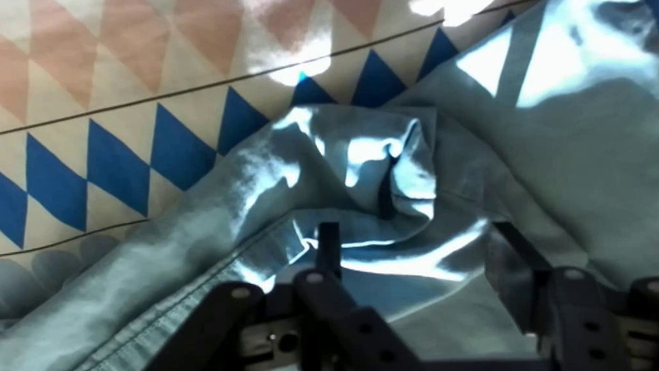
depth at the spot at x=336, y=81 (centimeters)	16
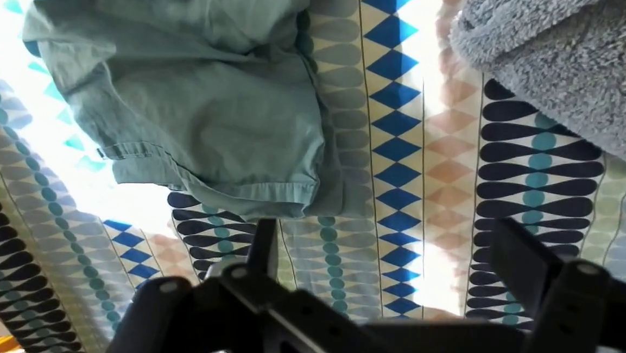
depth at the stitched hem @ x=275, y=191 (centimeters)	32
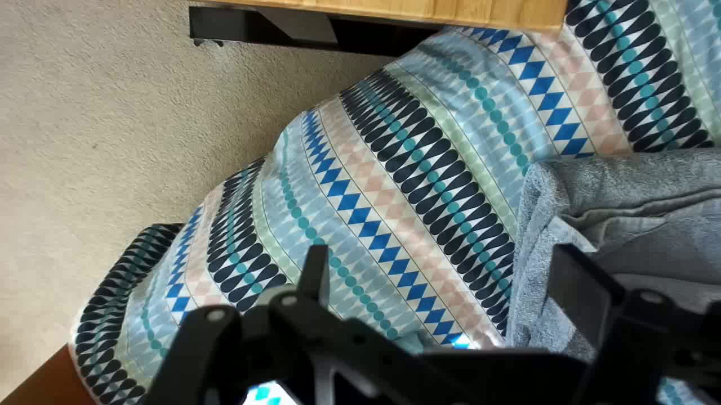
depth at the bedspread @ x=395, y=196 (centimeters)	59
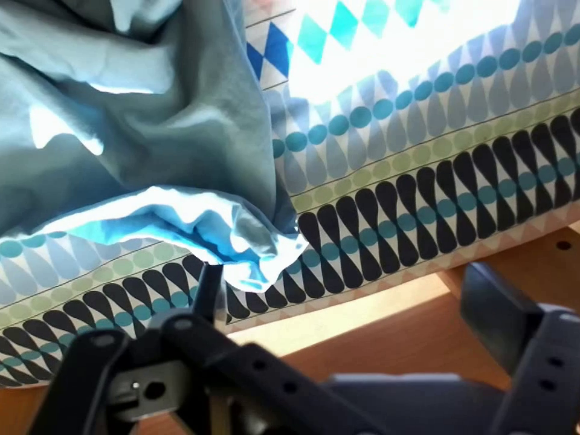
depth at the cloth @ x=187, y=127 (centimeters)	29
